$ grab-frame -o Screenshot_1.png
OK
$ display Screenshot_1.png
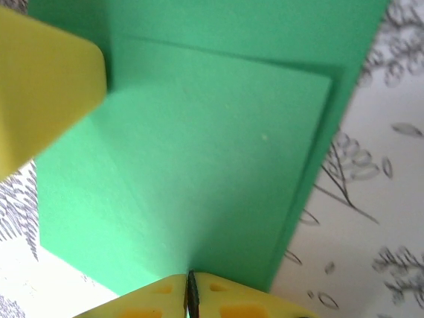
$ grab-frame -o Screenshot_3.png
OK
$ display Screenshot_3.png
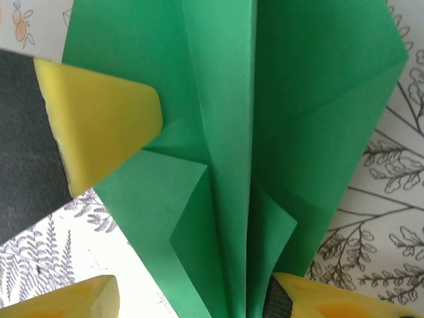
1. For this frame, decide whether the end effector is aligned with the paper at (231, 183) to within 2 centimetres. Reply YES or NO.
NO
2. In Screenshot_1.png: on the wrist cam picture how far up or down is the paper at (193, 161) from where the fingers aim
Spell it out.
up four centimetres
